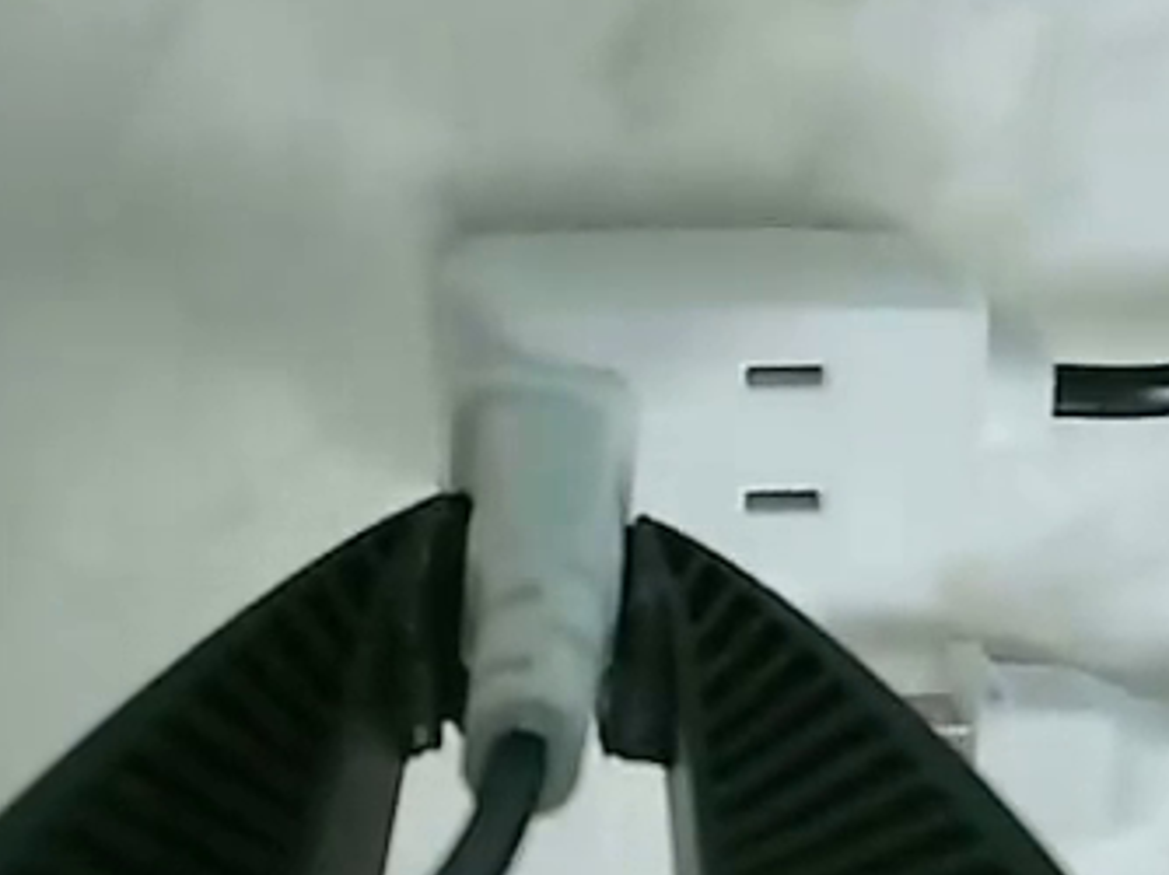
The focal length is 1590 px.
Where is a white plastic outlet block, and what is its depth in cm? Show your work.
Location: (803, 372)
Opposite edges: (536, 235), (968, 495)
Apparent span = sqrt((968 - 536)^2 + (495 - 235)^2) = 504 px
Physical span: about 4.9 cm
Distance from the camera = focal length * physical span / apparent span = 1590 * 4.9 / 504 = 15.5 cm
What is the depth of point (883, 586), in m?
0.16
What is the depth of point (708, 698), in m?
0.11
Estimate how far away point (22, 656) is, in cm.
16.4
